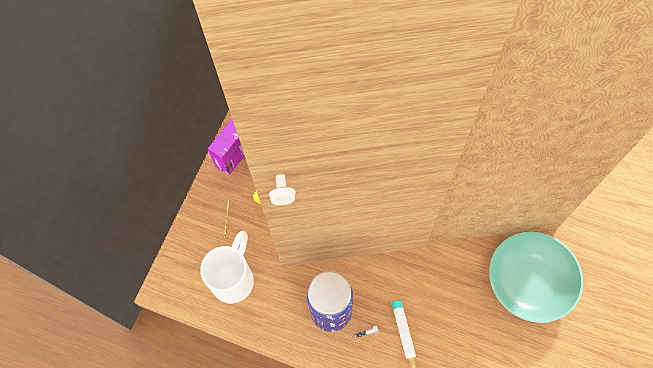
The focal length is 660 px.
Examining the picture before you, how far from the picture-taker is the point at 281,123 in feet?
1.924

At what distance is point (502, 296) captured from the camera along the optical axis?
0.977 meters

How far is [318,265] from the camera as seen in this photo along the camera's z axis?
3.340 feet

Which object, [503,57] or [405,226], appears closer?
[503,57]

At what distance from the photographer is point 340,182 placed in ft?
2.403

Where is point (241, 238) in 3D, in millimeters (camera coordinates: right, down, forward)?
(-125, 80, 969)

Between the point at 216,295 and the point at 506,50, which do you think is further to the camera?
the point at 216,295

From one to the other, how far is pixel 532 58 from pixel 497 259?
0.494 meters

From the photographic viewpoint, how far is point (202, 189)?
3.515 ft

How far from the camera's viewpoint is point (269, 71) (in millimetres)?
507

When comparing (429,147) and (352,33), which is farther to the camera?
(429,147)

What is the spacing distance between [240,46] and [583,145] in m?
0.442

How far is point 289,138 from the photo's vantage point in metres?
0.616

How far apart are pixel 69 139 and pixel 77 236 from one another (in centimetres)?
21.7

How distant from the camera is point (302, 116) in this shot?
0.581m

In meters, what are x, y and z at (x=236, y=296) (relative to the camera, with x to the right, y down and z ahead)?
(-0.132, 0.164, 0.966)

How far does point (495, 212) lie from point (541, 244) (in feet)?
0.419
